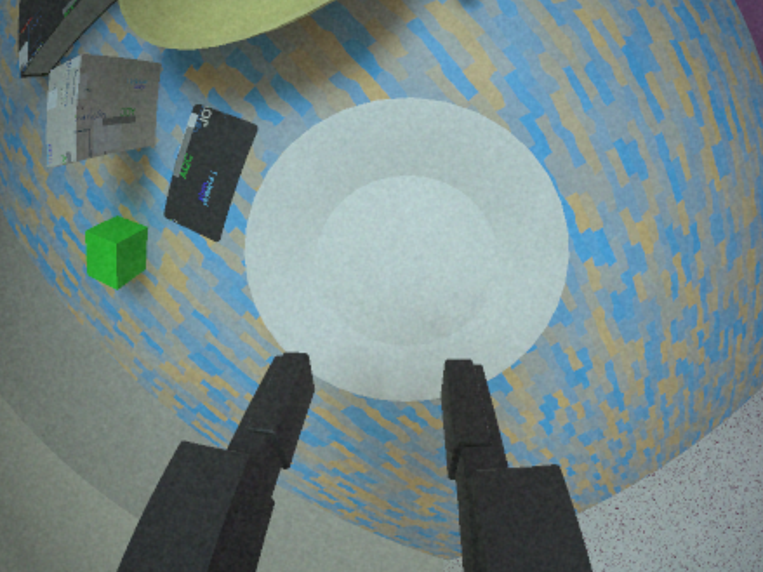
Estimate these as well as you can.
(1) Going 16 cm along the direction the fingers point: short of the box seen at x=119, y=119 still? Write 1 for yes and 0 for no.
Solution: 0
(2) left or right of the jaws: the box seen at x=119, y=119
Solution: left
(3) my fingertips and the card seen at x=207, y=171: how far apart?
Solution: about 17.9 cm
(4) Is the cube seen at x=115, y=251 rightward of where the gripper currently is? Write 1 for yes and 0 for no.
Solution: 0
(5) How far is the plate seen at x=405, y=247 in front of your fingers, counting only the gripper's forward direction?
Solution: about 10.9 cm
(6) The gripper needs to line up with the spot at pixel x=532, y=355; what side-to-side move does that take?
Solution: 11.2 cm to the right
